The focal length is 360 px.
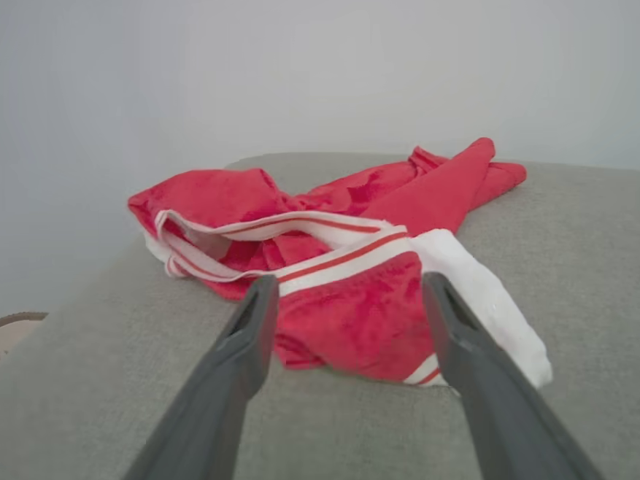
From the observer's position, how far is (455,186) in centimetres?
31.3

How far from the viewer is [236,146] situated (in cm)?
69.8

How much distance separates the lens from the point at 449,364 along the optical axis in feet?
0.269

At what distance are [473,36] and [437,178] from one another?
29.8 cm

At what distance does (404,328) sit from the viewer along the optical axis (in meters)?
0.179

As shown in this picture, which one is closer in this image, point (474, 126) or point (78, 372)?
point (78, 372)

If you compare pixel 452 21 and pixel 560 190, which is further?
pixel 452 21

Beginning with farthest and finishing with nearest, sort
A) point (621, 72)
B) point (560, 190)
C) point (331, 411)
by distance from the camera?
point (621, 72)
point (560, 190)
point (331, 411)

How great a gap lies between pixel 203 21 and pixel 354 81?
256 millimetres

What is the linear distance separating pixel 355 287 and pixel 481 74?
0.466 meters

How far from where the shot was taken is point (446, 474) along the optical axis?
0.171 metres

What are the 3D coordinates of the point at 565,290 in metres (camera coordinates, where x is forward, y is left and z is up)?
(0.233, -0.170, -0.036)

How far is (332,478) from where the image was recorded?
180 mm

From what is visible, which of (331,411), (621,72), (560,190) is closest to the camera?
(331,411)

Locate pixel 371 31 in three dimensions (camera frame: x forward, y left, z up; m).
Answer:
(0.514, -0.076, 0.310)

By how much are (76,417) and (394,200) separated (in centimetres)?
26.6

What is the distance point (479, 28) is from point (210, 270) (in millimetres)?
481

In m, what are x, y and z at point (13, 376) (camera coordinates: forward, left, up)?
(0.265, 0.215, -0.096)

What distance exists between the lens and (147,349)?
25.6 centimetres

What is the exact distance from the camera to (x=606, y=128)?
488 mm

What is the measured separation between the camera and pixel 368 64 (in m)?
0.542

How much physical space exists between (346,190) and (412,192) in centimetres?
6.3

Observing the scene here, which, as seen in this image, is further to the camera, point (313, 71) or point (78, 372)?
point (313, 71)
